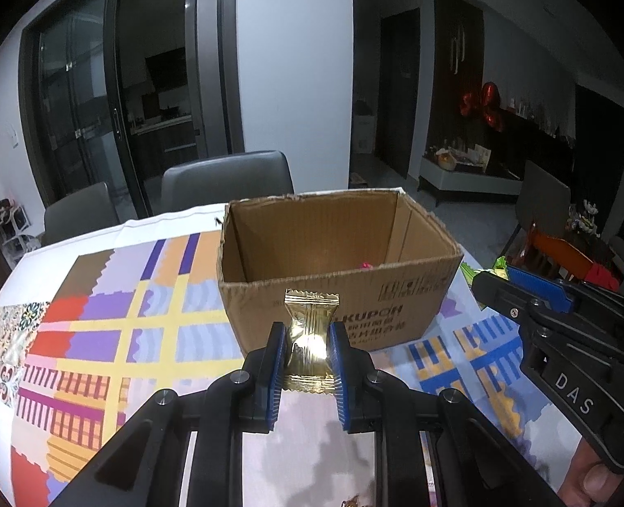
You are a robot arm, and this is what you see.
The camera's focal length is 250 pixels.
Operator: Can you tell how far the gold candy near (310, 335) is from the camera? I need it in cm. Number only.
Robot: 11.6
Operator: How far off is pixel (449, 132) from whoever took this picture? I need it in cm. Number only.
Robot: 207.7
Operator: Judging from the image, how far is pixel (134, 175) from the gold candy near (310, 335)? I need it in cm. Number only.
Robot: 164.4
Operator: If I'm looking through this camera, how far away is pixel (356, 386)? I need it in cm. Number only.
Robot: 7.4
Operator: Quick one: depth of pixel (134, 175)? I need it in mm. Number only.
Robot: 1224
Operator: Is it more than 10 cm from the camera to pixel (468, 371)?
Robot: yes
